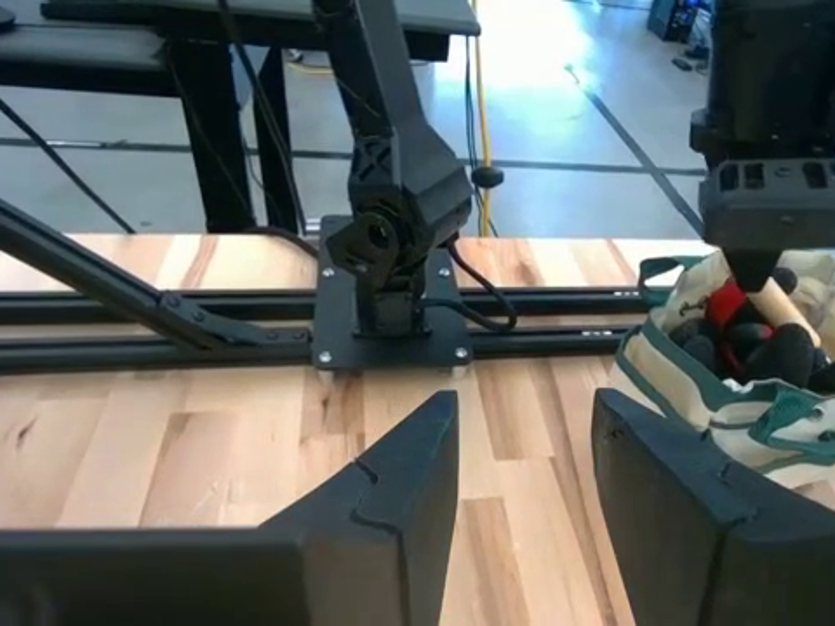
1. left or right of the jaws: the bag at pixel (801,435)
right
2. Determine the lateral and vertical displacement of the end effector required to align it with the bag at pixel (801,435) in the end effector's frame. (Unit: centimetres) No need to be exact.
17 right, 12 down
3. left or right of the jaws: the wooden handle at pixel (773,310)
right
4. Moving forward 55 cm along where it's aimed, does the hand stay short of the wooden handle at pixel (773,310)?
No
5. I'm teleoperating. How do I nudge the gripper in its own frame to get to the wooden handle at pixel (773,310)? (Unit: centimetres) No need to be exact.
18 right, 7 down, 24 forward
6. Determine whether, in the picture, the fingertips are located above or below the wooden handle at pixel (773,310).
Below
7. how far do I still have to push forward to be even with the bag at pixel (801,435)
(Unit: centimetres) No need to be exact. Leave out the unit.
18
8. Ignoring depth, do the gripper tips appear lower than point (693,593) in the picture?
No
